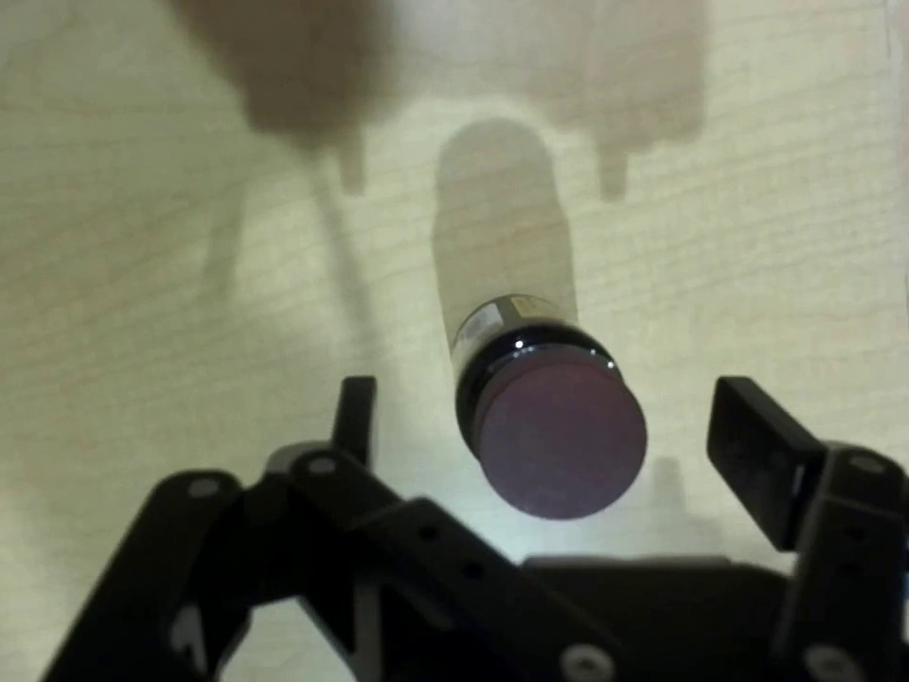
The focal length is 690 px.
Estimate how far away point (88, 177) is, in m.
0.244
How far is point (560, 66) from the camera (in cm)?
23.4
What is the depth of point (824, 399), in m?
0.255
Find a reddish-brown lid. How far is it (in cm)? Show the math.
Pixel: (563, 438)
Edge pixels: (521, 358), (597, 511)
Size in the image = sqrt((597 - 521)^2 + (511 - 358)^2) = 171 px
Actual size: about 4.1 cm
Distance from the camera = focal length * actual size / size in the image = 690 * 4.1 / 171 = 16.5 cm
